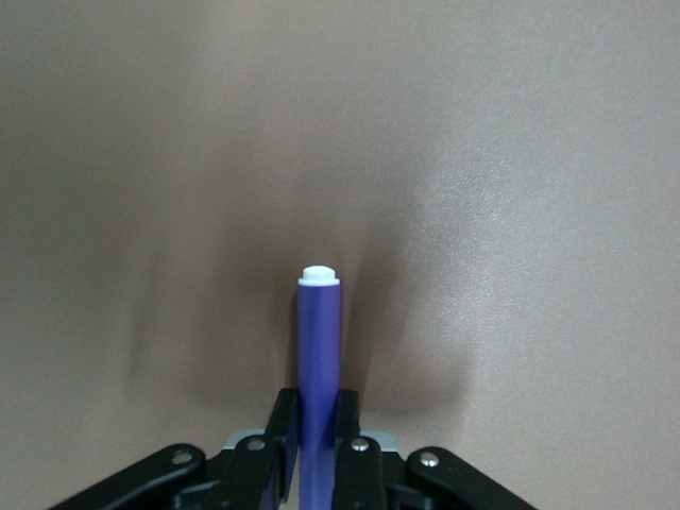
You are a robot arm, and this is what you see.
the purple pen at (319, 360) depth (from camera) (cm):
14.0
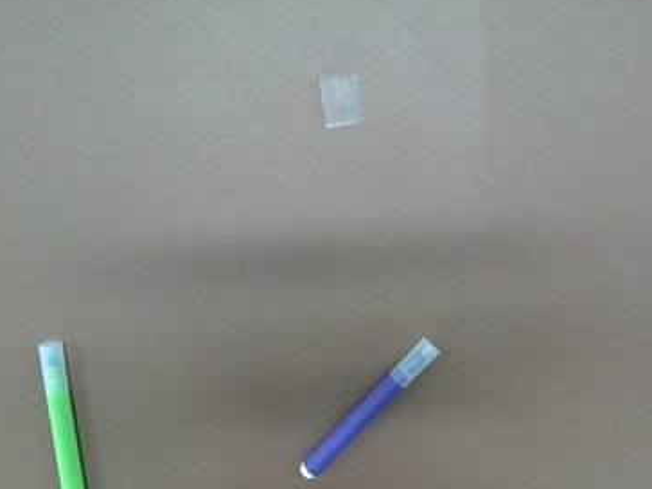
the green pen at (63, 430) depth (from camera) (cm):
48.7
